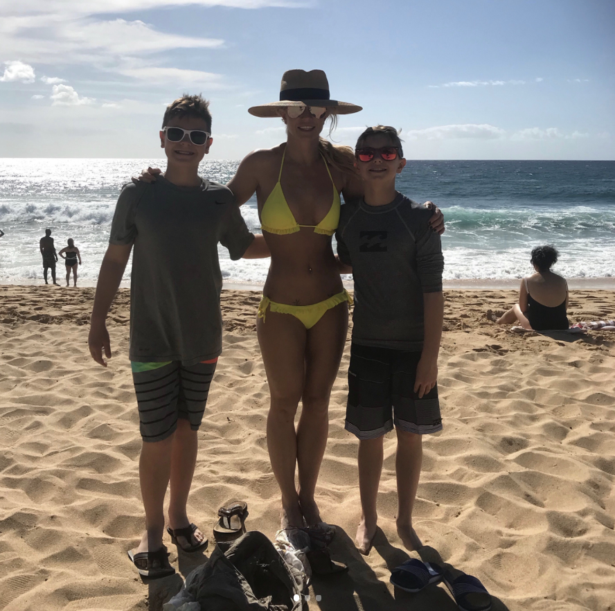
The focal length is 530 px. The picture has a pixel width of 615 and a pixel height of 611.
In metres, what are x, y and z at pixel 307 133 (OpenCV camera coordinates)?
(0.00, -0.81, 2.51)

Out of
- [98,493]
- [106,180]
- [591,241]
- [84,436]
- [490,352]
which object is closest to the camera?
[98,493]

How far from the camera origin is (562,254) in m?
13.8

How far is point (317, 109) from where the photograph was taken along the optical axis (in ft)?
8.10

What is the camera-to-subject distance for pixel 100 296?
7.29ft

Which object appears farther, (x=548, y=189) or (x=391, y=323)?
(x=548, y=189)

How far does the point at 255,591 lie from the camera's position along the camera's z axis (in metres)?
2.00

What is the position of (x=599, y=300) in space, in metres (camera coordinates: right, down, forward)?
(4.24, -0.07, 7.76)

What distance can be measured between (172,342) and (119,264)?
0.39 meters

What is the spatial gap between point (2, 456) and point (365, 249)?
8.42 ft

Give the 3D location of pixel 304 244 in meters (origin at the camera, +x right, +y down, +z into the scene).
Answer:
(-0.01, -0.28, 2.50)

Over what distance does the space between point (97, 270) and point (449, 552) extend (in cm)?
1184

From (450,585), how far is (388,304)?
46.8 inches

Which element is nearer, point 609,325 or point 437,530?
point 437,530

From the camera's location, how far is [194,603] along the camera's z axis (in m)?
1.79

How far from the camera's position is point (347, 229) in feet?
7.93

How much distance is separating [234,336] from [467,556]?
3.80 metres

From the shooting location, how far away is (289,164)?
2.56 meters

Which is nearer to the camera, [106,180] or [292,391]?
[292,391]

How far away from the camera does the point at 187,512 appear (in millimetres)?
2818

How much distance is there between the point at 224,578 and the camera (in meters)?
1.84

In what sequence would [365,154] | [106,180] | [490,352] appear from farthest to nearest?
[106,180], [490,352], [365,154]

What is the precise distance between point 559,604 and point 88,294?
740cm
